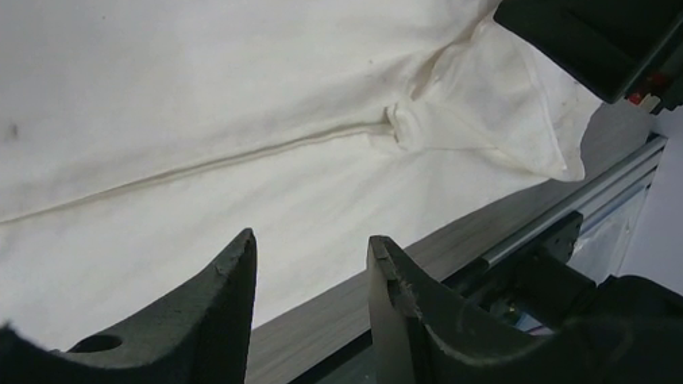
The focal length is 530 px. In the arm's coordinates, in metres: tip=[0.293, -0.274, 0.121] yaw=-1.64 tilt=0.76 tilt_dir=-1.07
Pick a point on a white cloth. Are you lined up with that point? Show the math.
White cloth: pixel (165, 50)
Spot straight below the gripper: (162, 126)
Gap right in the picture ≈ 0.006 m
Gap up in the picture ≈ 0.031 m
Picture right, in the arm's axes = (cos(yaw), sin(yaw)) = (cos(-1.64), sin(-1.64)) = (-0.069, -0.998)
Picture up, in the arm's axes = (-sin(yaw), cos(yaw)) = (0.998, -0.069)
Move = gap right × picture right + gap up × picture up = 0.006 × (-0.069, -0.998) + 0.031 × (0.998, -0.069) = (0.031, -0.008) m
Goal = tip + move = (0.293, -0.274) + (0.031, -0.008) = (0.324, -0.282) m
Length of the move = √(0.031² + (-0.008)²) = 0.032 m
Lined up (within 0.02 m)? 0.032 ≥ 0.02, so no
